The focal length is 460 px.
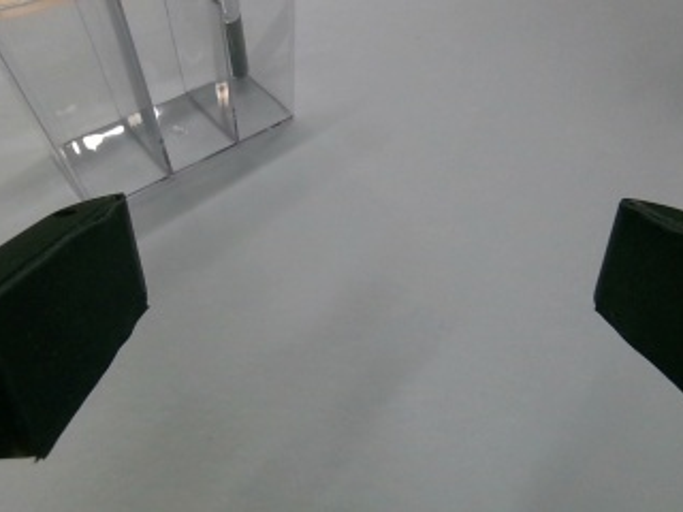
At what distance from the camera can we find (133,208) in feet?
0.77

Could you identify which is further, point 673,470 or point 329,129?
point 329,129

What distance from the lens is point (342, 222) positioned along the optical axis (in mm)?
238

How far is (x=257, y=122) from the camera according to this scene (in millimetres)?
262

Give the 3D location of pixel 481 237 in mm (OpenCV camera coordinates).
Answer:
(72, -9, 239)

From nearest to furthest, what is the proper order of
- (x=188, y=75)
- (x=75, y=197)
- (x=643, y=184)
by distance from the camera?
(x=188, y=75) < (x=75, y=197) < (x=643, y=184)

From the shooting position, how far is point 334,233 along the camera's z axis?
0.766ft

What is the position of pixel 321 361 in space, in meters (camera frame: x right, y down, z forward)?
(-0.008, 0.044, 0.195)

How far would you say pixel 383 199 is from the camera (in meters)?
0.25

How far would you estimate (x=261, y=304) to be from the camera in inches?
8.20

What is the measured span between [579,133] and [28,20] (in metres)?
0.29

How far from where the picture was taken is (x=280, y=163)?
0.26 meters

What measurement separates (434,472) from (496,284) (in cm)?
9.3

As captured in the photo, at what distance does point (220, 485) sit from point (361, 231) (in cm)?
13.0

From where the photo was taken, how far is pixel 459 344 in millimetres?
203

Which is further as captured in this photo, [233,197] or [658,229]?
[233,197]

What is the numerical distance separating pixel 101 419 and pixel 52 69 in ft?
0.44
